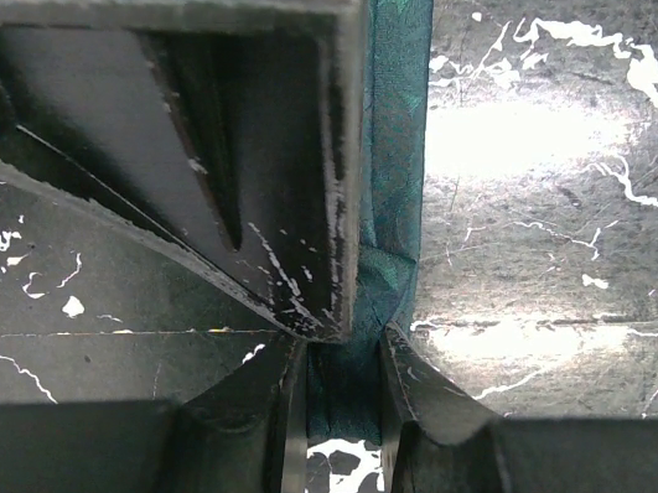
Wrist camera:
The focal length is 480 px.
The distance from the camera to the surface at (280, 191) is 7.6 cm.
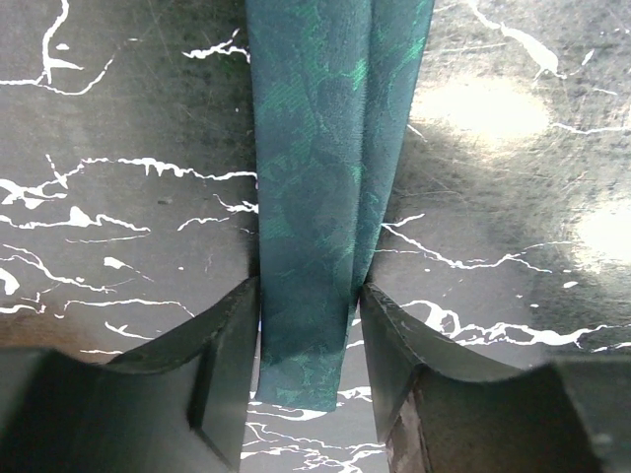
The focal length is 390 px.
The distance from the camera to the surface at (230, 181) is 12.5 cm.
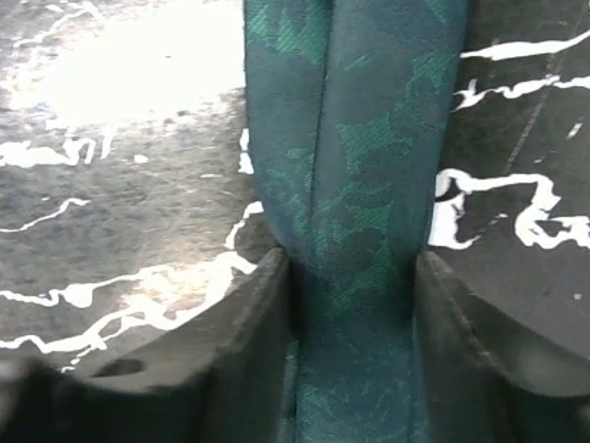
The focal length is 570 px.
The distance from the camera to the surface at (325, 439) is 15.8 cm.
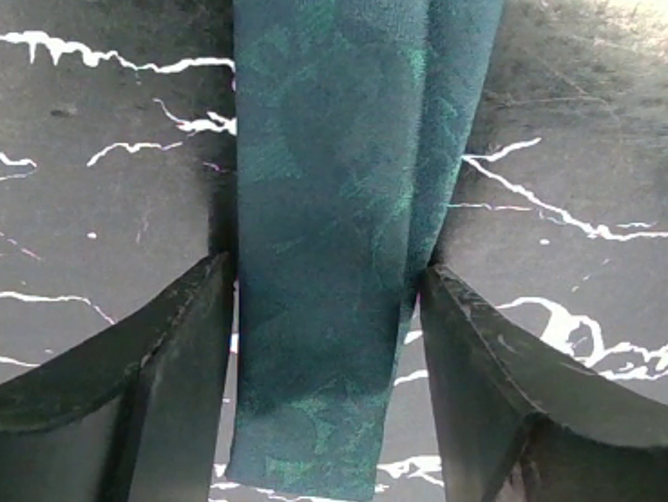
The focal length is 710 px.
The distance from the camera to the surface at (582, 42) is 11.7 cm.
